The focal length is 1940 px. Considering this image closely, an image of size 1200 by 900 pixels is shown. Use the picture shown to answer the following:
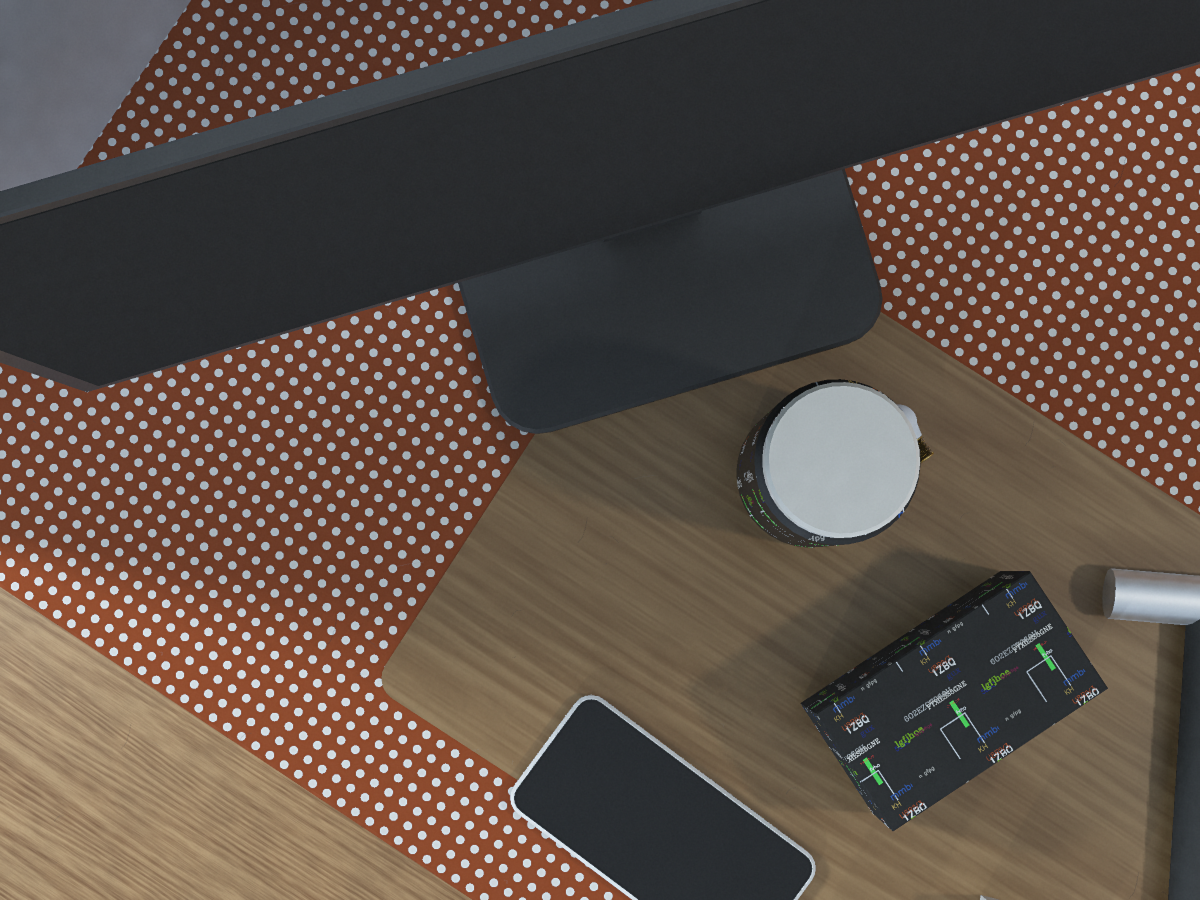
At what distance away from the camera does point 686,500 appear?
1055mm

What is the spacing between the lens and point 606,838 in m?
1.036

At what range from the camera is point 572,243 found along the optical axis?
0.967 m

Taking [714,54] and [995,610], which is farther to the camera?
[995,610]

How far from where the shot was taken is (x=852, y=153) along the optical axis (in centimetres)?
94.8

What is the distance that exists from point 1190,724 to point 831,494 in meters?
0.267

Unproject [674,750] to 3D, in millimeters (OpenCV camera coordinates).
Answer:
(40, 162, 1047)

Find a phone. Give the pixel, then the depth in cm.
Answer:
(652, 816), 103.6 cm

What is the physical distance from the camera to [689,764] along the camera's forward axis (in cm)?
104.0

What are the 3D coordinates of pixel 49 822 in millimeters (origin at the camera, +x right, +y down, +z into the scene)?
(-508, 344, 1788)

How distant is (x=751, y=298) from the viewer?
3.450 ft

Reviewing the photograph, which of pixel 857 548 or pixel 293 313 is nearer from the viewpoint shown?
pixel 293 313

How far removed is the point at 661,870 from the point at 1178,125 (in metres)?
0.496

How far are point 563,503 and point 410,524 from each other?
0.276 ft

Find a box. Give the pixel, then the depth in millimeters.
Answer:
(953,696), 975 millimeters

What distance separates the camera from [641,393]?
41.28 inches

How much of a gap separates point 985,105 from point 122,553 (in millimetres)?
512

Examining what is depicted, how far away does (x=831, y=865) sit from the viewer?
104.3 centimetres

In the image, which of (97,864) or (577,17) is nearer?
(577,17)
